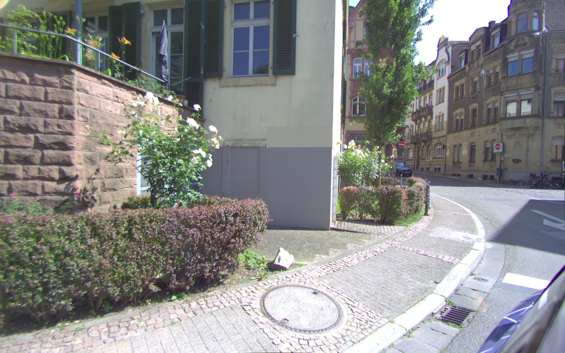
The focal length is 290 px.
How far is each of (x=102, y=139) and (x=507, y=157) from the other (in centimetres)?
3098

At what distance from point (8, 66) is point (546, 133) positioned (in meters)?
32.3

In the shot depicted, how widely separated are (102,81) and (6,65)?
3.21ft

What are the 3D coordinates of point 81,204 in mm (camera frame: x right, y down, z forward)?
(-2524, 390, 3735)

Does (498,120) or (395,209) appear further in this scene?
(498,120)

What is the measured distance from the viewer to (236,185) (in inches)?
263

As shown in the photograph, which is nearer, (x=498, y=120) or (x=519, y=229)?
(x=519, y=229)

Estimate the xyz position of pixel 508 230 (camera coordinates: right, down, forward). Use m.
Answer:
(5.77, 1.39, 7.32)

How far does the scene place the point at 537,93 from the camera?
2333 cm

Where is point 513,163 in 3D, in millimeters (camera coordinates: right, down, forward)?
(20083, -799, 25040)

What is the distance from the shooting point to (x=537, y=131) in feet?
77.5

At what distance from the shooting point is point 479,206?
38.3ft

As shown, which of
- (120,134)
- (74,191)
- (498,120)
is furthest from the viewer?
(498,120)

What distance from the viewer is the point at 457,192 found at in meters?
17.0

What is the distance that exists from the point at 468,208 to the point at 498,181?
69.1 feet

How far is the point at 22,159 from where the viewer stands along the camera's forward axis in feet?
11.2

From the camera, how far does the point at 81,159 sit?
372cm

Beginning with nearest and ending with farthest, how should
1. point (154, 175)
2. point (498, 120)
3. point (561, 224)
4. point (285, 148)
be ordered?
point (154, 175) < point (285, 148) < point (561, 224) < point (498, 120)

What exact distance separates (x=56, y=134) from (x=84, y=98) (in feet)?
1.85

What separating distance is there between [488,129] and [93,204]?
33.7 meters

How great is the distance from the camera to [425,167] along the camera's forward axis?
42.7m

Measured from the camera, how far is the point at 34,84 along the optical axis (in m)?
3.45

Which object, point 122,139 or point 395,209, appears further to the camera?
point 395,209
